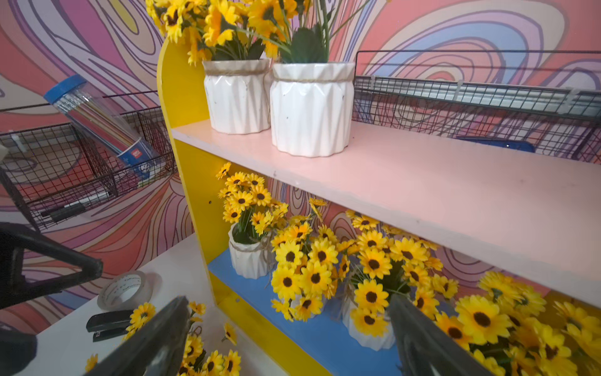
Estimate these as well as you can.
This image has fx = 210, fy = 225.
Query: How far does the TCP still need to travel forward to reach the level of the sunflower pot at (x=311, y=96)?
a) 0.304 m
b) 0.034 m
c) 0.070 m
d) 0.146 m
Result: d
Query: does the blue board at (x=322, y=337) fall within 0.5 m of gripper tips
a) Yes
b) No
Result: a
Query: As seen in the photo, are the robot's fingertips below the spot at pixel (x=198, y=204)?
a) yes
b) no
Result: a
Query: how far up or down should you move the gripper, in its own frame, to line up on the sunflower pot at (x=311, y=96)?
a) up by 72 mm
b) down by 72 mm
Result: a
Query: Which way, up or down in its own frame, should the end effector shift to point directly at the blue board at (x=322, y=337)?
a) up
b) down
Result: b
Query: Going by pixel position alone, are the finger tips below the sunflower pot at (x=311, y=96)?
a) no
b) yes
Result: b
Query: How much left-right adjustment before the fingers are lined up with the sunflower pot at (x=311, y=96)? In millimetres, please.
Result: Right by 17 mm
